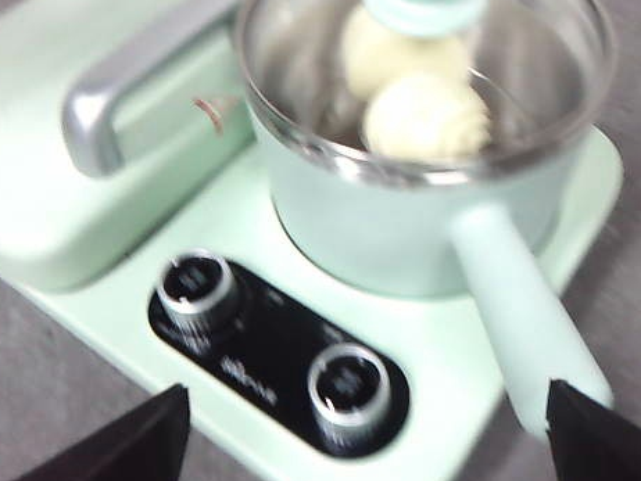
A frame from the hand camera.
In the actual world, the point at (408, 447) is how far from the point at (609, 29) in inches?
7.7
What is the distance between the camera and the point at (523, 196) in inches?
9.5
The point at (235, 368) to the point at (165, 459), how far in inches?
6.6
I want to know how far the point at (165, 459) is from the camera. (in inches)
4.4
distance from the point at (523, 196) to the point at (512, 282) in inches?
1.6
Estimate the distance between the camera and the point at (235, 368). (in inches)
10.9
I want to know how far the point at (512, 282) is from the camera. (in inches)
8.7
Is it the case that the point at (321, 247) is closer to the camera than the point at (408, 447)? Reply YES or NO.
NO
